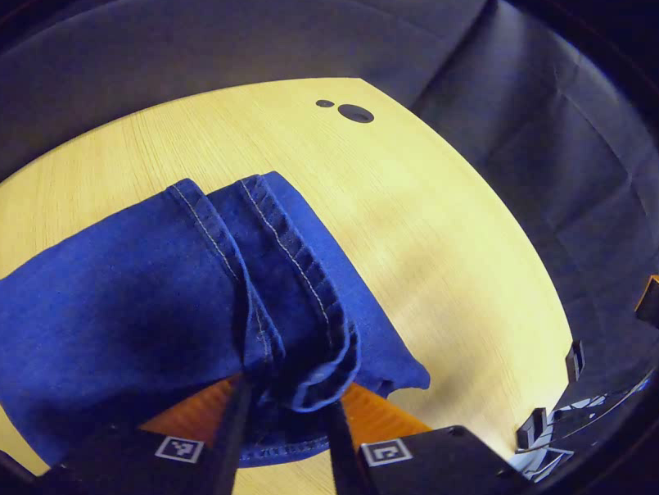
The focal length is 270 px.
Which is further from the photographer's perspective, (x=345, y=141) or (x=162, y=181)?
(x=345, y=141)

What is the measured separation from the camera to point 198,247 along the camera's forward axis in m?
0.16

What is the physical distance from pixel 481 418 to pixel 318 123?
1.412 ft

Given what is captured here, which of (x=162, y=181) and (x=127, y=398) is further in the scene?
(x=162, y=181)

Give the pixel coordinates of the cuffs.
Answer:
[291,291]

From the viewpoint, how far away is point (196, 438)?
0.06m

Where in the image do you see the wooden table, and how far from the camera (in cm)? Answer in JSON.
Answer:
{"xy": [439, 233], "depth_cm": 27.0}

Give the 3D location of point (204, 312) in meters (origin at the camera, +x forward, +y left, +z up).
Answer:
(0.142, 0.076, -0.045)

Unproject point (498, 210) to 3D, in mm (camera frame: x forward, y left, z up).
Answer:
(347, -269, 70)

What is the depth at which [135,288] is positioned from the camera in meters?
0.13

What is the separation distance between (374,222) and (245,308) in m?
0.15

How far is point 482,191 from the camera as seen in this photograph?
0.35m

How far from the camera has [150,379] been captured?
0.11 meters

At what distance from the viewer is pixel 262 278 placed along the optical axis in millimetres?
159

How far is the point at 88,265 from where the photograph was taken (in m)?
0.12

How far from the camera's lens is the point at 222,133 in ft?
0.77

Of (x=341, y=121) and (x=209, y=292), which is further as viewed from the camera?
(x=341, y=121)

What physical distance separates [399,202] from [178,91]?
0.30 meters

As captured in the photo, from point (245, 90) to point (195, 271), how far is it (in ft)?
0.94
